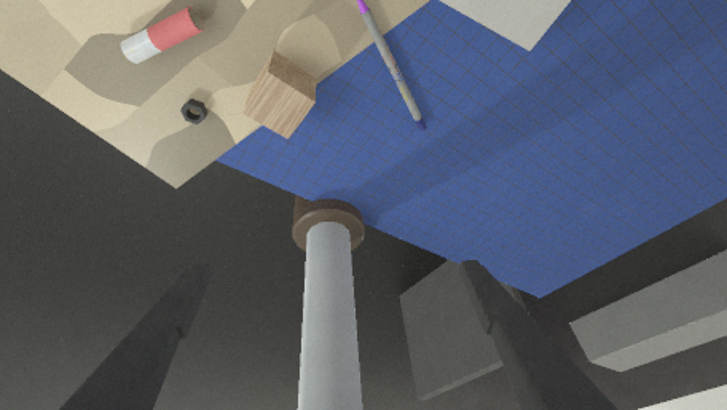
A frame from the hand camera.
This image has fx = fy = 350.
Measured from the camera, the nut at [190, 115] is 0.3 metres away.
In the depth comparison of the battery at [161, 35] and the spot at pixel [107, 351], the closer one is the battery at [161, 35].
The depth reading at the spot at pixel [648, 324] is 1.9 metres.
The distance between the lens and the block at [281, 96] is 0.3 metres.
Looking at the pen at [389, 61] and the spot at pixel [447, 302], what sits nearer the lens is the pen at [389, 61].
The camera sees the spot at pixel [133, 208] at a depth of 1.3 metres.
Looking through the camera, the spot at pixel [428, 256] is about 1.6 metres away.
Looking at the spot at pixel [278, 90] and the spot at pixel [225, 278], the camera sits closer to the spot at pixel [278, 90].
